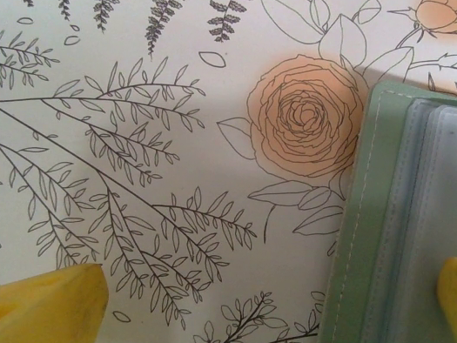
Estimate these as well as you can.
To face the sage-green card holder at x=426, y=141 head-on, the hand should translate 4.2 centimeters to the right and 3.4 centimeters up.
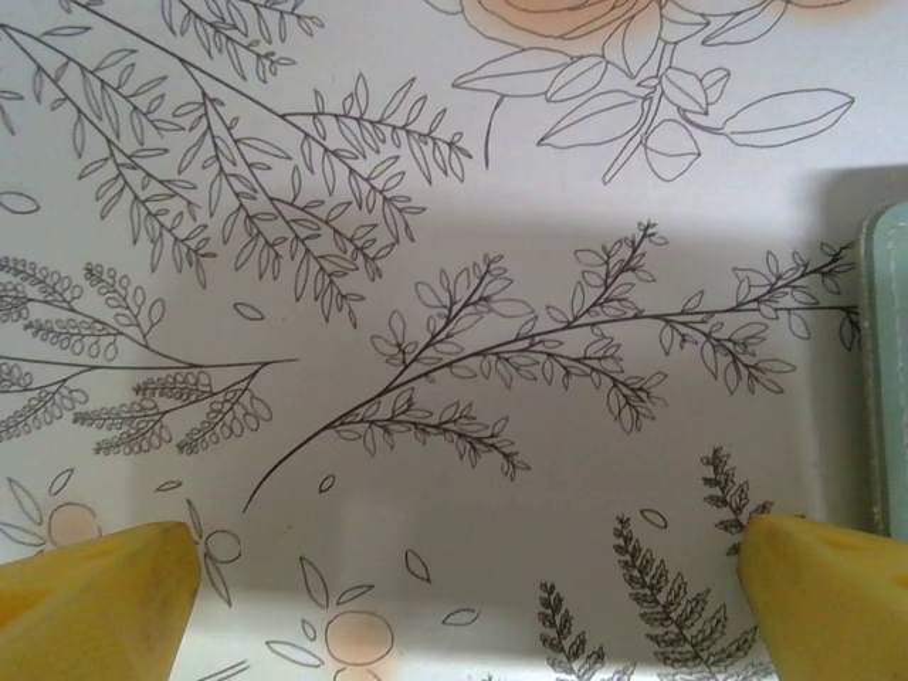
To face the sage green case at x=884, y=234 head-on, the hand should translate 6.1 centimeters to the right and 5.1 centimeters up.
